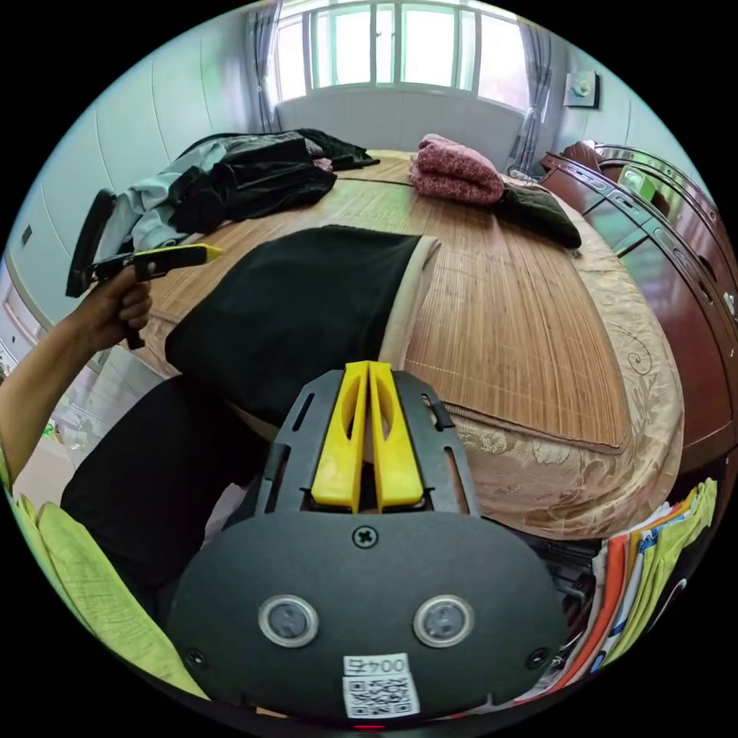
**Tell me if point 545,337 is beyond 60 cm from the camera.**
no

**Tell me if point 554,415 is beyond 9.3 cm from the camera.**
yes

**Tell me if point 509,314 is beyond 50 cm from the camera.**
no

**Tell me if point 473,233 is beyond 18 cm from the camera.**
yes

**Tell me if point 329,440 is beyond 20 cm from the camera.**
no

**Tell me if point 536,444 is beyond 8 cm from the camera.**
yes

